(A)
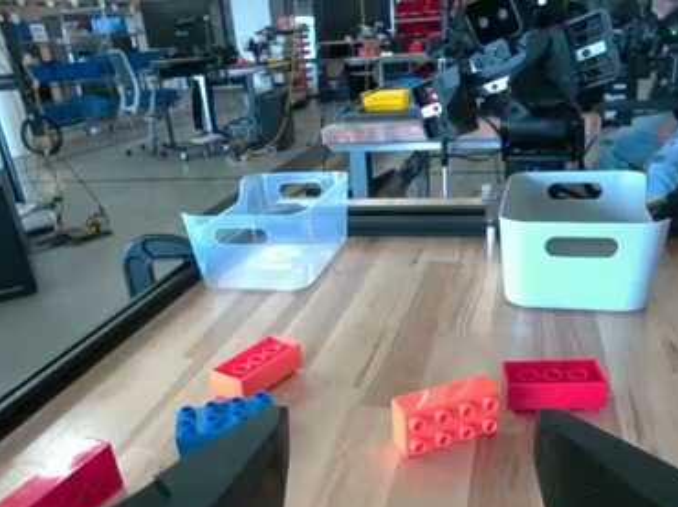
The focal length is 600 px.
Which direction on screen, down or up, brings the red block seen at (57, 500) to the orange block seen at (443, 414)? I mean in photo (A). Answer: up
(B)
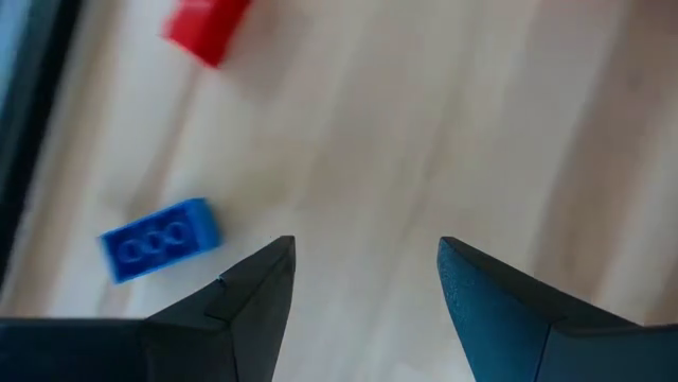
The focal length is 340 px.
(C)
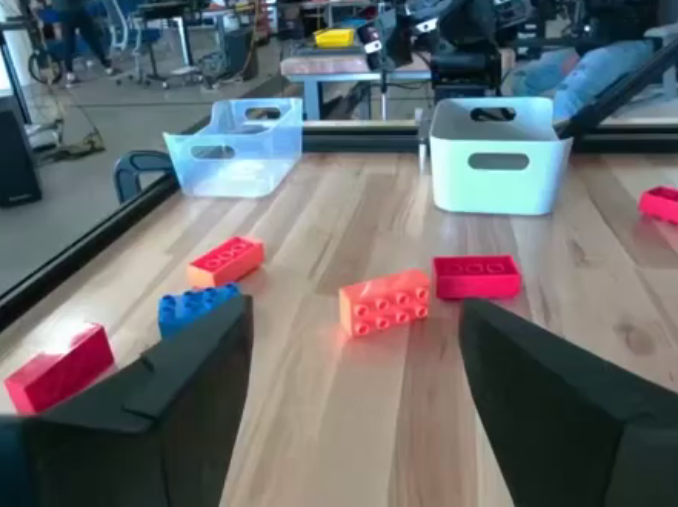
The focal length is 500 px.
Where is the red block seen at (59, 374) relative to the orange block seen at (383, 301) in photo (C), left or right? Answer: left
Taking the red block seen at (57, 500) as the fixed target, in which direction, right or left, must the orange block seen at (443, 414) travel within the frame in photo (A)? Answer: left
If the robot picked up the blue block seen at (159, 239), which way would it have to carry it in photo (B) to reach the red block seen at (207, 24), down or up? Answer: up
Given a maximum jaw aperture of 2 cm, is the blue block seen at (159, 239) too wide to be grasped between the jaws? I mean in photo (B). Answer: yep
